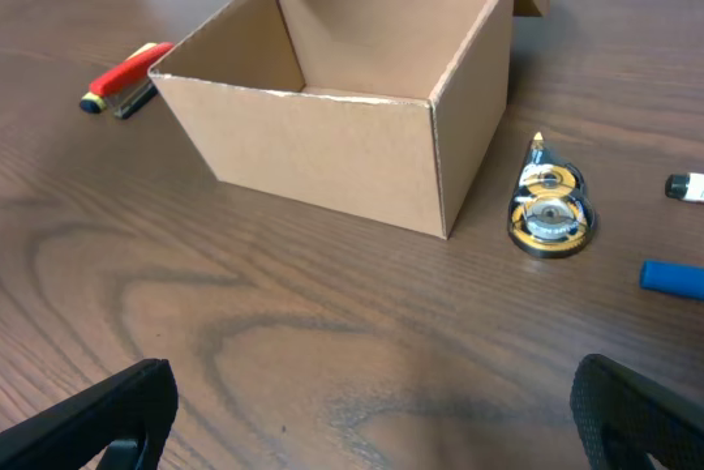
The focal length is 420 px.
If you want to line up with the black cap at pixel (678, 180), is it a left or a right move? Right
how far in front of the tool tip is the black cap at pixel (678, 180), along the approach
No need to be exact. 16 centimetres
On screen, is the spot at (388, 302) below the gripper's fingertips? No
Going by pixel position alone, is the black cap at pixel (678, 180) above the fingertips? Yes
